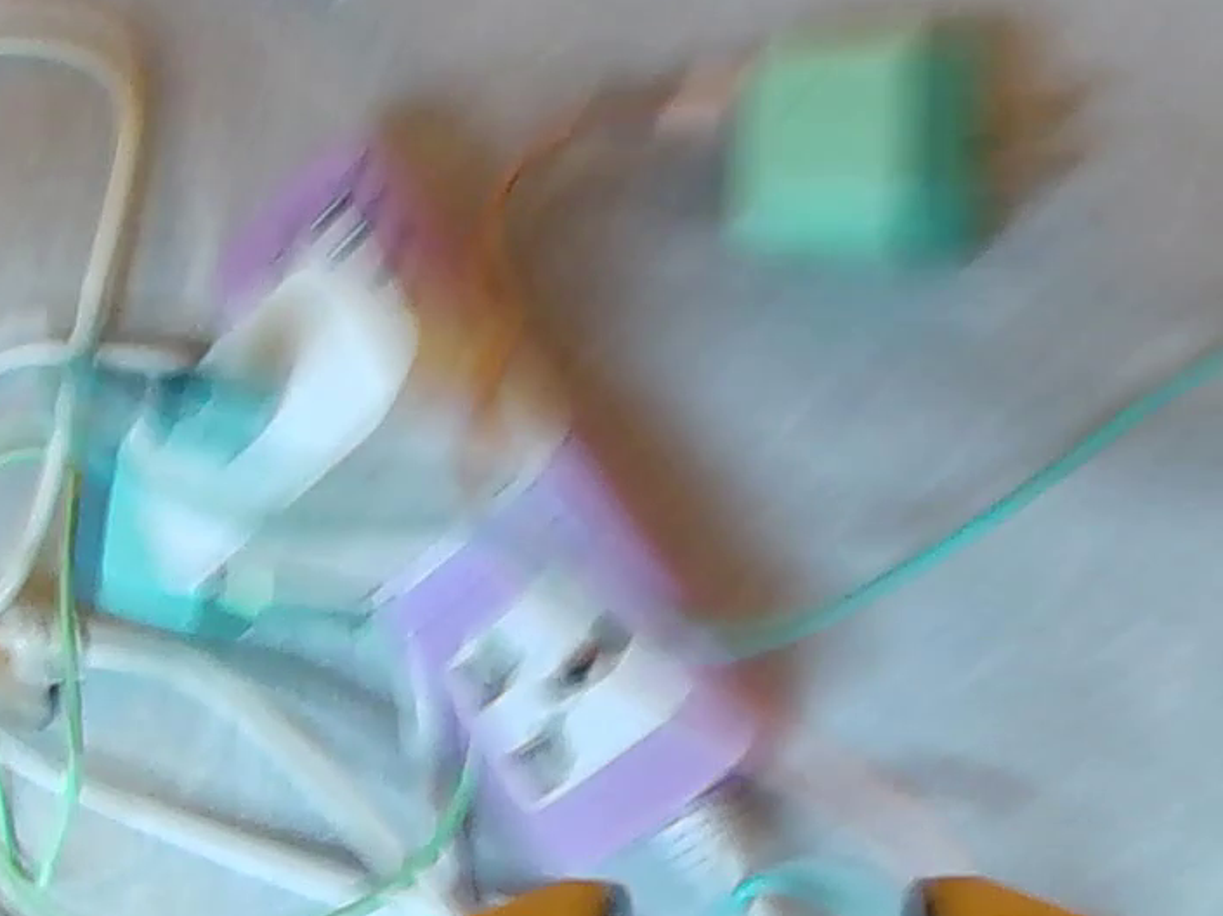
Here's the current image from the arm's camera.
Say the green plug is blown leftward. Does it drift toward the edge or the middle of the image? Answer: the middle
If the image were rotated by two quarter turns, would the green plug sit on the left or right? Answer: left
